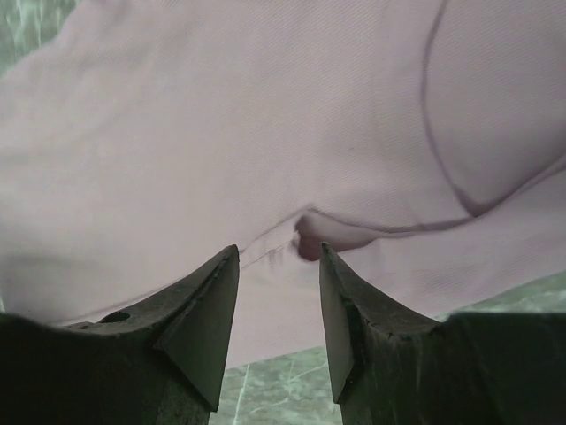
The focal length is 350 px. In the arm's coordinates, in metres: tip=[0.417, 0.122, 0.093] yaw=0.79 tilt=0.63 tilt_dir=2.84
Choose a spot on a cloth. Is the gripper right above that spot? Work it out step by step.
Cloth: at (390, 130)
Spot straight below the gripper: (322, 202)
Error right in the image: about 0.037 m
Error up in the image: about 0.045 m
Image right, in the arm's axes = (cos(yaw), sin(yaw)) = (cos(0.79), sin(0.79)) = (0.704, 0.710)
Image up, in the arm's axes = (-sin(yaw), cos(yaw)) = (-0.710, 0.704)
Move = error right * image right + error up * image up = 0.037 * (0.704, 0.710) + 0.045 * (-0.710, 0.704) = (-0.006, 0.058) m
Target = tip + move = (0.417, 0.122) + (-0.006, 0.058) = (0.411, 0.180) m
Length of the move = sqrt((-0.006)^2 + 0.058^2) = 0.058 m
Lined up (within 0.02 m)? 0.058 >= 0.02, so no
